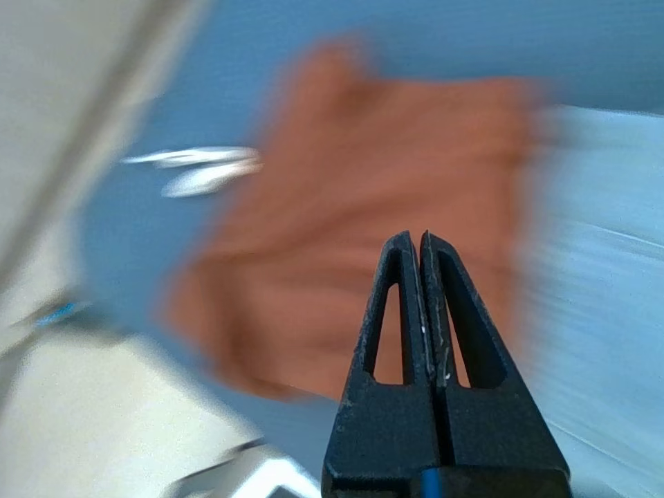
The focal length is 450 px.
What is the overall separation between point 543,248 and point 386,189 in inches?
4.34

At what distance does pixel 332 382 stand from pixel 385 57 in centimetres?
27.4

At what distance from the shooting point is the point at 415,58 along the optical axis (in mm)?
371

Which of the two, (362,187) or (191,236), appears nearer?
(362,187)

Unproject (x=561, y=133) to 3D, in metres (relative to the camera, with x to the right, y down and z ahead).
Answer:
(0.155, -0.078, 0.281)

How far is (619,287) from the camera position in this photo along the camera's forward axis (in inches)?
9.36

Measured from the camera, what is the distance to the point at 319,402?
0.383m

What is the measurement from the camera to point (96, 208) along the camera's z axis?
512mm

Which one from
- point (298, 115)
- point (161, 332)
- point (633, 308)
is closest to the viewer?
point (633, 308)

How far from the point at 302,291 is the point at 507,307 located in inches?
5.50

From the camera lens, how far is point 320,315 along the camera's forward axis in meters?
0.308

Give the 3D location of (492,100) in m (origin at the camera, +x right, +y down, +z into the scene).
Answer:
(0.105, -0.098, 0.280)

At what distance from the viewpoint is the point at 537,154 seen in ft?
0.898

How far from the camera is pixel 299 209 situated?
0.319 meters

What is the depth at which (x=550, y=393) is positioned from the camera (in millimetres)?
257

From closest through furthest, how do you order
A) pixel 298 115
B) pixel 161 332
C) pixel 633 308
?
pixel 633 308 → pixel 298 115 → pixel 161 332

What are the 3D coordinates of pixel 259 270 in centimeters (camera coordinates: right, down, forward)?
(-5.3, 1.6, 33.3)

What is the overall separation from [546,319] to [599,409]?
59 mm

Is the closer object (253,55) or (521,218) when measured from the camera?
(521,218)

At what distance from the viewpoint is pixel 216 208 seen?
0.418 m

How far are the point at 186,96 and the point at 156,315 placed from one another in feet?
0.714

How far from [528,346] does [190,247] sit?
0.307m
